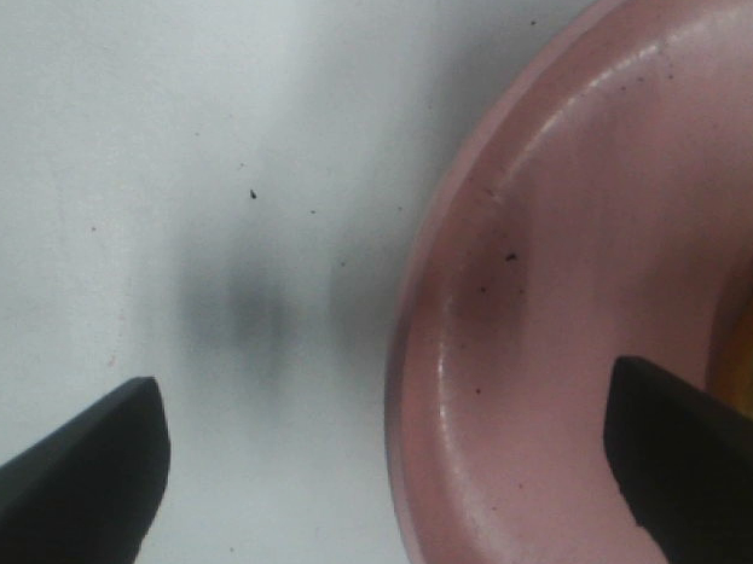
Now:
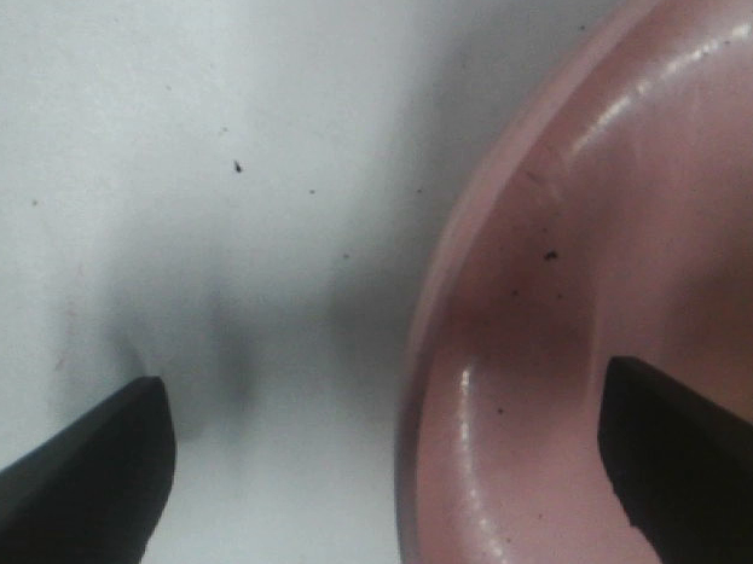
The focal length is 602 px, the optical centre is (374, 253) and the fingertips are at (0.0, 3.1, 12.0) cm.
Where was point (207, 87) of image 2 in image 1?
[227, 133]
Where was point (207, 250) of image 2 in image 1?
[229, 262]
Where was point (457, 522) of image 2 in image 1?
[446, 492]
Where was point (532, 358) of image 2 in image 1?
[503, 343]
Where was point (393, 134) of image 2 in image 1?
[377, 163]
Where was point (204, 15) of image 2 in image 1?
[225, 77]
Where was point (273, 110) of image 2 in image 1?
[280, 149]
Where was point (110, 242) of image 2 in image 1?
[152, 258]
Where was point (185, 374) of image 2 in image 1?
[214, 367]
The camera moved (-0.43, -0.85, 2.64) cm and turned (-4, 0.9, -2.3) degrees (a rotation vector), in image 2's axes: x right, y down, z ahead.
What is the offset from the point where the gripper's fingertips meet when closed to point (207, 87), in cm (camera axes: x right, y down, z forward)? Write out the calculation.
Same point in image 1: (227, 133)
Lens distortion: small
With the camera's turn undone = (227, 133) rotated by (4, -0.9, 2.3) degrees = (220, 82)
Disparity in x = 220 - 207 = 13 px
Pixels from centre = 220 - 374 = -154 px
Depth = (focal length · move right - pixels from centre · move ahead) / disparity = (602 · (-0.43) - (-154) · 2.64) / 13 = (-258.86 - (-406.56)) / 13 = 147.7 / 13 = 11.4 cm
Right of the camera = (x - centre x) · depth / focal length = (207 - 374) · 11.4 / 602 = -3.2 cm
Down from the camera = (y - centre y) · depth / focal length = (87 - 253) · 11.4 / 602 = -3.1 cm
From the fingertips = (right, down, depth) - fingertips = (-3.2, -3.1, 11.4) - (0.0, 3.1, 12.0) = (-3.2, -6.2, -0.6) cm
Would closing now pinch that exact spot? no
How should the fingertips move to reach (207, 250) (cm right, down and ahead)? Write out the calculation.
Same point in image 1: (229, 262)
Lens distortion: small
With the camera's turn undone = (229, 262) rotated by (4, -0.9, 2.3) degrees = (219, 214)
Disparity in y = 214 - 250 = -36 px
Pixels from centre = 214 - 253 = -39 px
Depth = (focal length · move down - pixels from centre · move ahead) / disparity = (602 · (-0.85) - (-39) · 2.64) / (-36) = (-511.7 - (-102.96)) / (-36) = -408.74 / (-36) = 11.4 cm
Right of the camera = (x - centre x) · depth / focal length = (207 - 374) · 11.4 / 602 = -3.2 cm
Down from the camera = (y - centre y) · depth / focal length = (250 - 253) · 11.4 / 602 = -0.1 cm
From the fingertips = (right, down, depth) - fingertips = (-3.2, -0.1, 11.4) - (0.0, 3.1, 12.0) = (-3.2, -3.2, -0.6) cm
Would closing now pinch that exact spot? no
